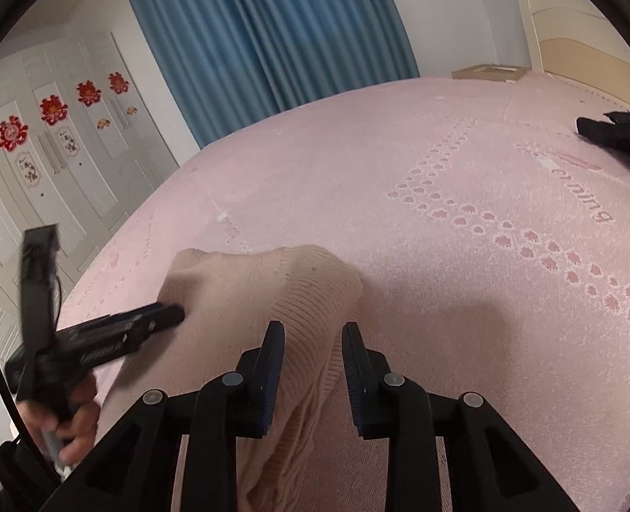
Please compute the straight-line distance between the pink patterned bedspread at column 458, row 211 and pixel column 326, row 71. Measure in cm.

~188.0 centimetres

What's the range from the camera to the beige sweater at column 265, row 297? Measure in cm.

~17.9 centimetres

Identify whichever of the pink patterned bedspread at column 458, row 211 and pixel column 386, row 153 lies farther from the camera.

Pixel column 386, row 153

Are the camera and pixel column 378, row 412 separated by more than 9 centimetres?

No

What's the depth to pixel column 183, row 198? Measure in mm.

~677 millimetres

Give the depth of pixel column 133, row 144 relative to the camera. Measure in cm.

~169.5 centimetres

